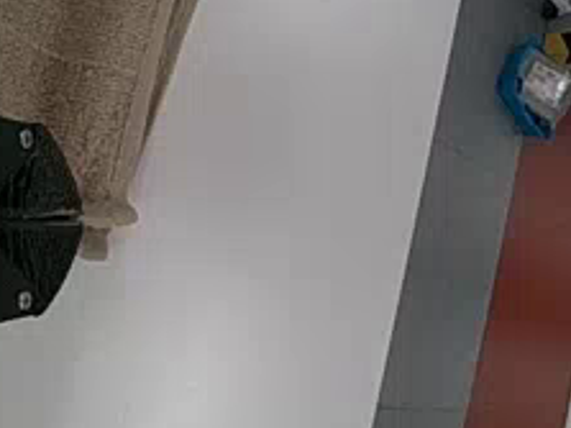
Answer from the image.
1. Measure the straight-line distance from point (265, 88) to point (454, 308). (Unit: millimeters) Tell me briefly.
I'd say 1696 millimetres.
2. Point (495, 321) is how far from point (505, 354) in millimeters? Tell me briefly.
Roughly 162 millimetres in a straight line.
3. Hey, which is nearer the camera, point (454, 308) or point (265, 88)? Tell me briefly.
Going with point (265, 88).
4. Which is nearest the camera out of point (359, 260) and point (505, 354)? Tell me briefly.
Point (359, 260) is nearer the lens.
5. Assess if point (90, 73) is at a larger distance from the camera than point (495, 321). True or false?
False
